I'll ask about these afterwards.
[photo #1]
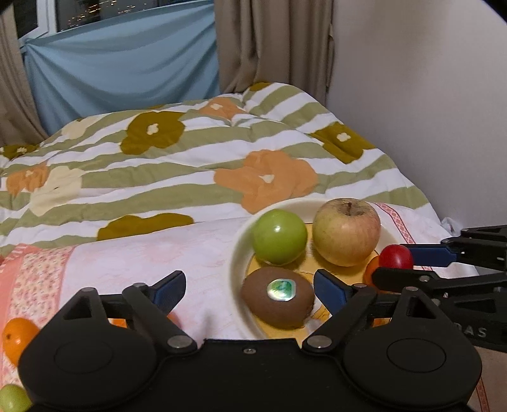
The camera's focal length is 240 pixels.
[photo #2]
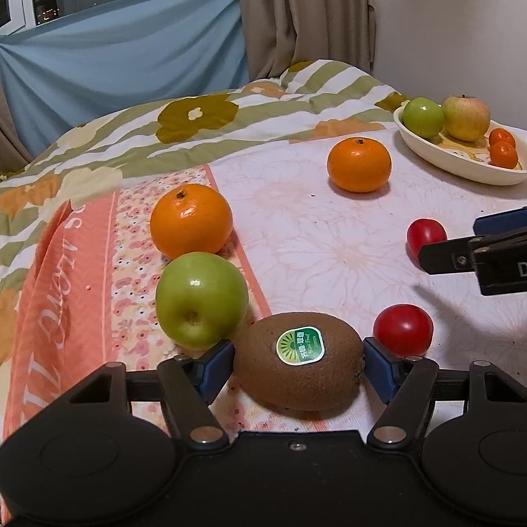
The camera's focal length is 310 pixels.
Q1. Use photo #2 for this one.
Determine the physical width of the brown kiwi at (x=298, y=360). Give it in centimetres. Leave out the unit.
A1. 5.9

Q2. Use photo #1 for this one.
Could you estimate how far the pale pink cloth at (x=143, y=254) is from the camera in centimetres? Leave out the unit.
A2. 25.5

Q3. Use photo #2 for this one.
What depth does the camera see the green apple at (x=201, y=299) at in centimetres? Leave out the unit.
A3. 14.9

